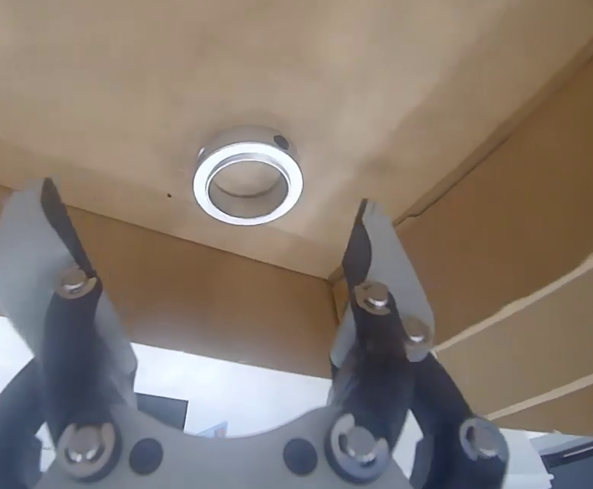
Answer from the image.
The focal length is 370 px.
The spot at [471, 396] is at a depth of 292 mm.
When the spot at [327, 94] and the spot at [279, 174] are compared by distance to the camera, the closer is the spot at [327, 94].
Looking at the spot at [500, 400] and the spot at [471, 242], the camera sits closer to the spot at [471, 242].
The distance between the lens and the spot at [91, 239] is 168 mm.
